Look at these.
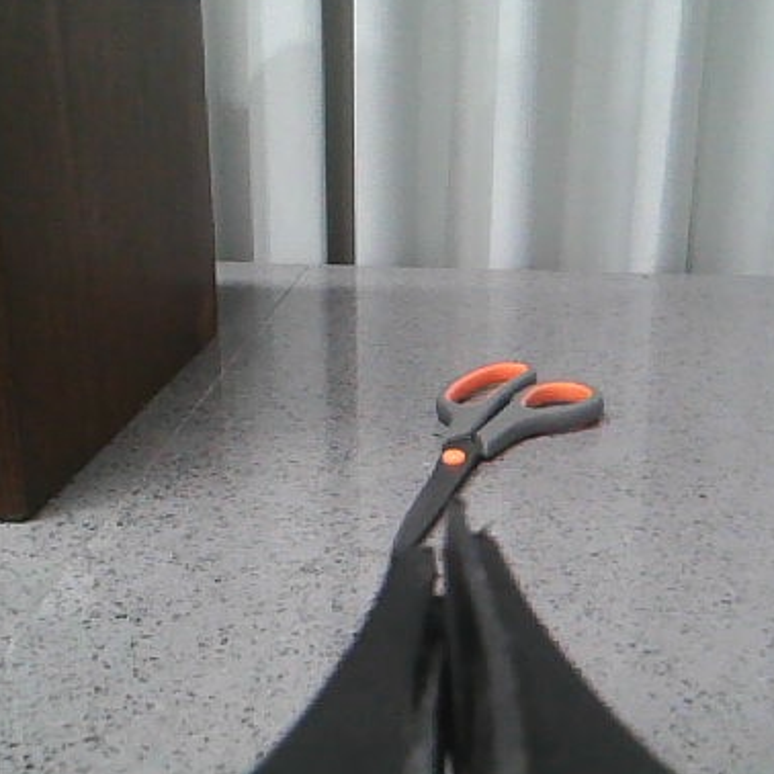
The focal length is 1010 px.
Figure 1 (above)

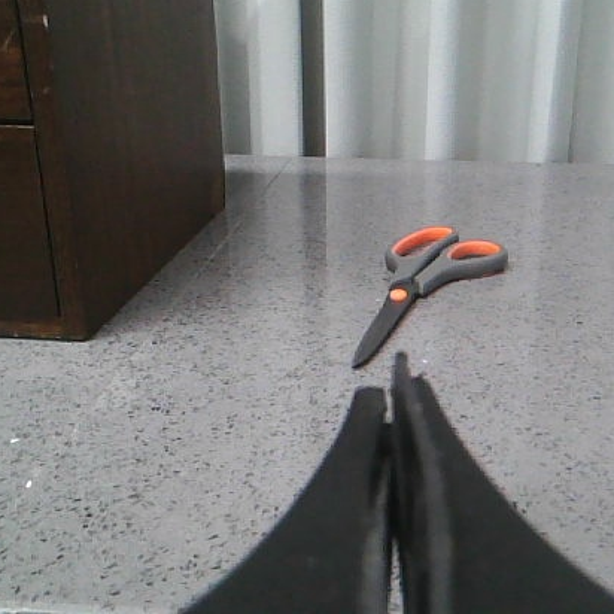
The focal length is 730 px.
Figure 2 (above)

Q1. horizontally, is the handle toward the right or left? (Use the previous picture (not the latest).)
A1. Right

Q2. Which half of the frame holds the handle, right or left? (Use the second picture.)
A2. Right

